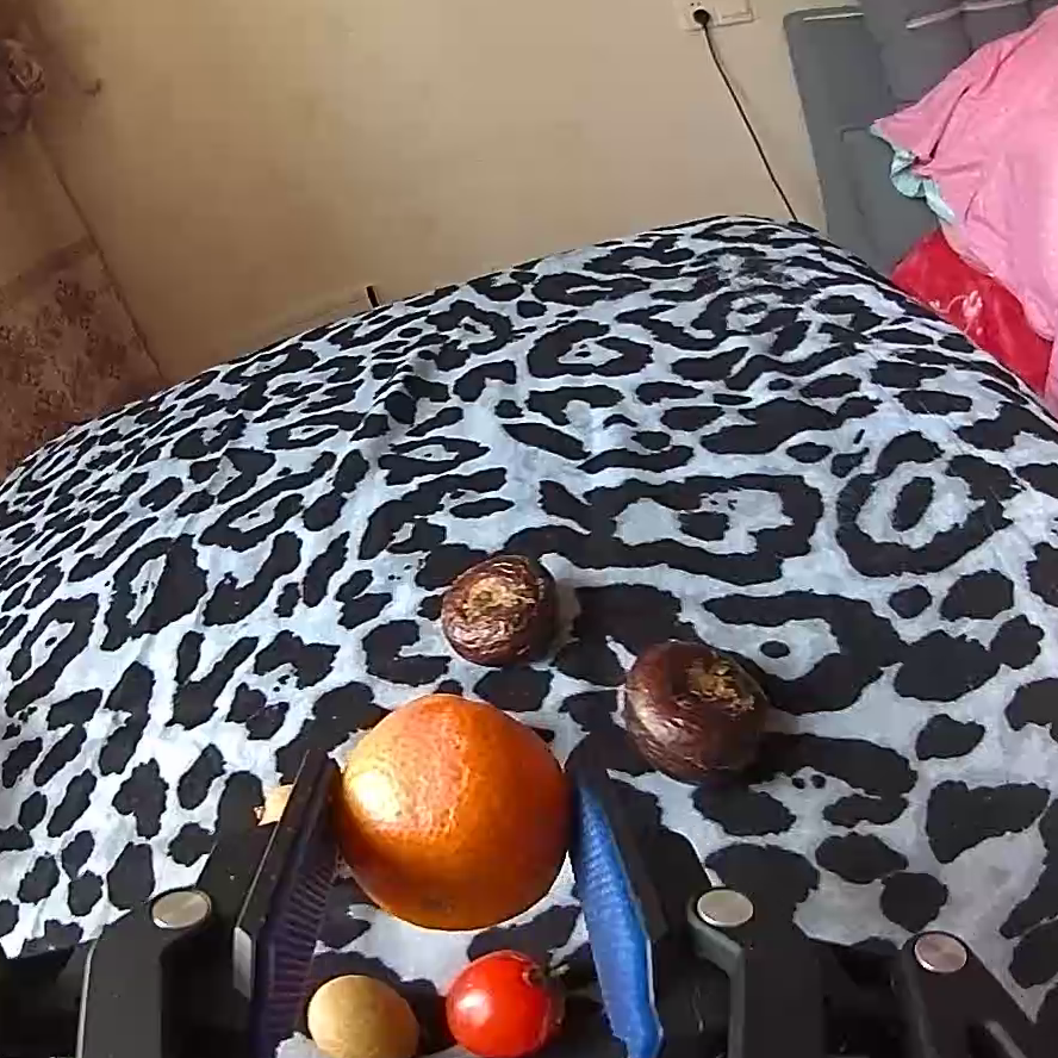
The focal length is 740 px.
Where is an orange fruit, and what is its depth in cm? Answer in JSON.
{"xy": [455, 804], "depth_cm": 10.3}
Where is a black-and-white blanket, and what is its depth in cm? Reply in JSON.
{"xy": [1038, 751], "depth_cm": 15.2}
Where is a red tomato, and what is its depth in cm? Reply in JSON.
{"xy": [502, 1003], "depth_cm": 14.8}
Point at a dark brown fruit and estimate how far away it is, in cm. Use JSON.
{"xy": [694, 702], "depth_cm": 18.5}
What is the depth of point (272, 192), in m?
1.485
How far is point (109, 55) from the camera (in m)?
1.227
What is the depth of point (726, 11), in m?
1.192
